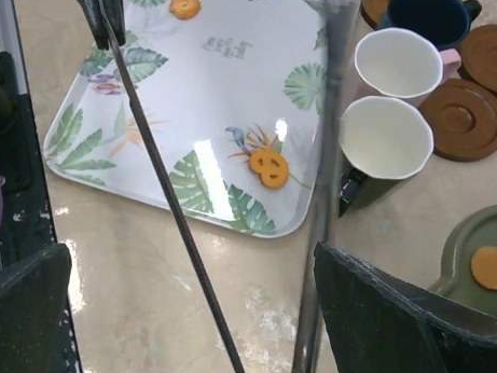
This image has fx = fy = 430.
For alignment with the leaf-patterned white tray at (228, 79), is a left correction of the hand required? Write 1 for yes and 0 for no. 0
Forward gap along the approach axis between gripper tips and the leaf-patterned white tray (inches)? 14.5in.
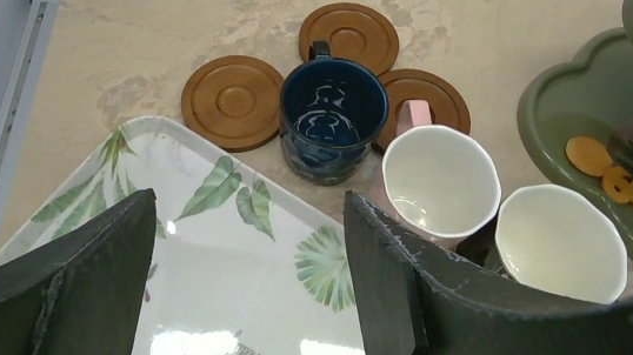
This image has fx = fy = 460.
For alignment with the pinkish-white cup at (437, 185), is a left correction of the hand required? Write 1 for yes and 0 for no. 0
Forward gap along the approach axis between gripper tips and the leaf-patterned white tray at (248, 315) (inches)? 2.0in.
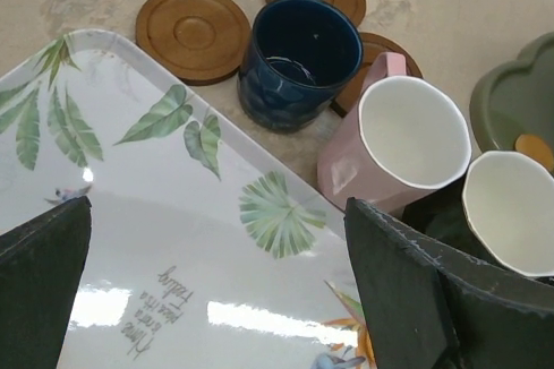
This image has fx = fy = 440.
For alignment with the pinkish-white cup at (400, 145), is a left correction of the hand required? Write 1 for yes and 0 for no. 0
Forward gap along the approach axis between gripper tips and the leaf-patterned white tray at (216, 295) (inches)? 1.8in.
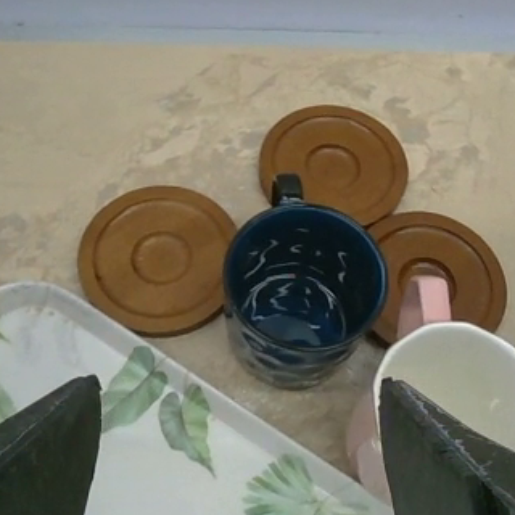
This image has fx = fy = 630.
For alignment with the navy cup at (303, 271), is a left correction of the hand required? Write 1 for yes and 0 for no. 0
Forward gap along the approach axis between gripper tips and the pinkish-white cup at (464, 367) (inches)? 3.8in.
